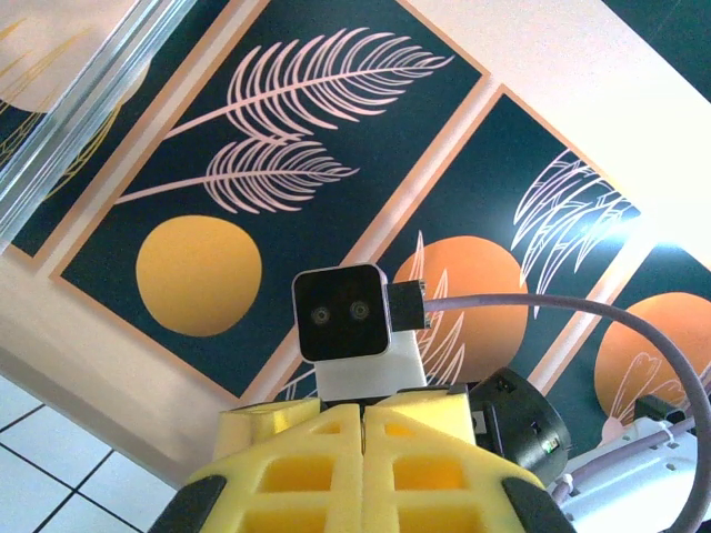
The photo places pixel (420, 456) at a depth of 7.1 centimetres.
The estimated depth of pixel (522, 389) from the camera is 24.9 centimetres.
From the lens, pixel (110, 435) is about 60.3 centimetres away.
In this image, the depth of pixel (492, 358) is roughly 69.3 centimetres.
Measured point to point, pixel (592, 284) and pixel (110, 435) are 75.7 centimetres apart.
